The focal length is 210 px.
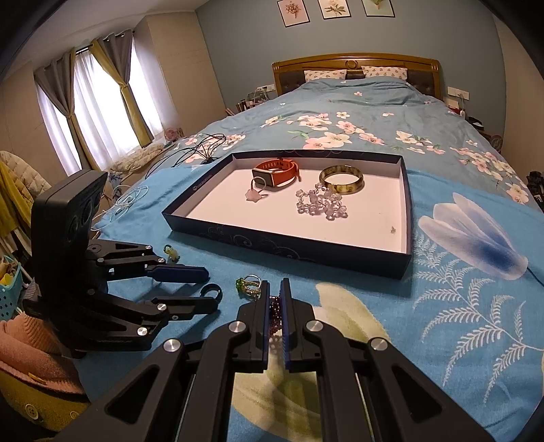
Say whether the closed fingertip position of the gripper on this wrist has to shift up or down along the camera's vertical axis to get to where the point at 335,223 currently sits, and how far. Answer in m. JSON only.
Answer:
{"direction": "up", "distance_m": 0.049}

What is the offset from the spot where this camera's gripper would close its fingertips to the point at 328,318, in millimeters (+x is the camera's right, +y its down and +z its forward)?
(41, 26, 17)

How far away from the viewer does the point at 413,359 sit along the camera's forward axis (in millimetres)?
101

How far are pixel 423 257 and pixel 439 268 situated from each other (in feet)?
0.068

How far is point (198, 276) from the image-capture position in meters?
0.195

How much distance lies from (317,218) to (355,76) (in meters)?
2.078

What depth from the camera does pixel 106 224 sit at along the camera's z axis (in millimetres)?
376

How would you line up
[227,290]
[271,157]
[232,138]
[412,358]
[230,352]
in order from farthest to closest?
[232,138], [271,157], [227,290], [412,358], [230,352]

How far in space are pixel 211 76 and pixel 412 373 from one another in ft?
10.595

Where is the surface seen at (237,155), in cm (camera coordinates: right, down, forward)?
(-6.7, -15.2, 37.2)

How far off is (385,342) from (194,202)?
317mm

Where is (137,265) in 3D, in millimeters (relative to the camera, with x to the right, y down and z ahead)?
(-129, 28, 168)

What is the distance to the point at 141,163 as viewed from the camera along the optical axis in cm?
181.5

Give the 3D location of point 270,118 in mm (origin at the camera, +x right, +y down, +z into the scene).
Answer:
(-13, -582, 923)

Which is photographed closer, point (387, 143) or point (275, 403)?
point (275, 403)

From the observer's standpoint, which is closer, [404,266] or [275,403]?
[275,403]

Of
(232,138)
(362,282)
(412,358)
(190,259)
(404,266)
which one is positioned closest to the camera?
(412,358)

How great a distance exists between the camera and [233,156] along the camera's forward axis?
0.376 m

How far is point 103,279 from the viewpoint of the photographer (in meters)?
0.140

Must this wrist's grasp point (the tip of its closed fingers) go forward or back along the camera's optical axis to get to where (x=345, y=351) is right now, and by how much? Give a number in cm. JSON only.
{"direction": "back", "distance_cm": 6.7}

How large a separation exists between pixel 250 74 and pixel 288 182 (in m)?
2.660

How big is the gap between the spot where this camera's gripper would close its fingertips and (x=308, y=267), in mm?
65

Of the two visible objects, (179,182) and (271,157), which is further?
(179,182)

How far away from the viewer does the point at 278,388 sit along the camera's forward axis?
4.52 inches

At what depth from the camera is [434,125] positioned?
2.149 ft

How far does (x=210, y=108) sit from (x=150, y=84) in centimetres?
95.9

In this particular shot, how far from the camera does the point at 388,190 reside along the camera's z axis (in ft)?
0.781
